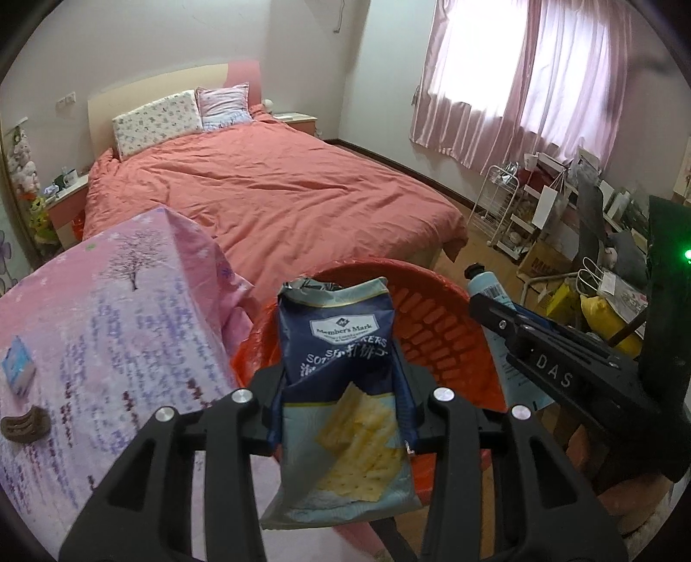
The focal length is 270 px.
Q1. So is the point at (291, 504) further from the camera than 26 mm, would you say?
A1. yes

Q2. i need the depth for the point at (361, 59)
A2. Depth: 2122 mm.

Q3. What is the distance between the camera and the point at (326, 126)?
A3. Around 2678 mm.

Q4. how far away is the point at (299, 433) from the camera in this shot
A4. Approximately 77 mm.

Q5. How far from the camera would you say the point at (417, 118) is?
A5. It's 2057 mm away.

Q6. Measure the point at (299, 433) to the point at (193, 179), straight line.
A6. Roughly 1256 mm in a straight line.

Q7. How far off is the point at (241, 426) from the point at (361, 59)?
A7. Just about 3204 mm.

